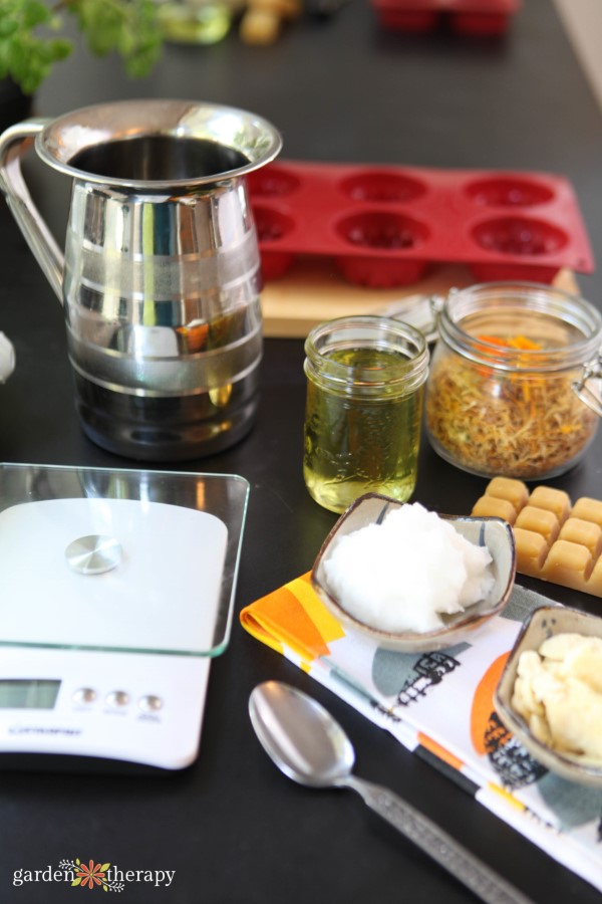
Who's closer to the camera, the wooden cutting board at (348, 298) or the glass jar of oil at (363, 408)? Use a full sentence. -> In this photo, of the wooden cutting board at (348, 298) and the glass jar of oil at (363, 408), the one closer to the camera is the glass jar of oil.
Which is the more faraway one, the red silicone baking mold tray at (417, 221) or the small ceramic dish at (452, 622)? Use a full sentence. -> Given the red silicone baking mold tray at (417, 221) and the small ceramic dish at (452, 622), the farther one from the lens is the red silicone baking mold tray.
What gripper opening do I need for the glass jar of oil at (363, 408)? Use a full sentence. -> The physical width of the glass jar of oil at (363, 408) comes out to 6 cm.
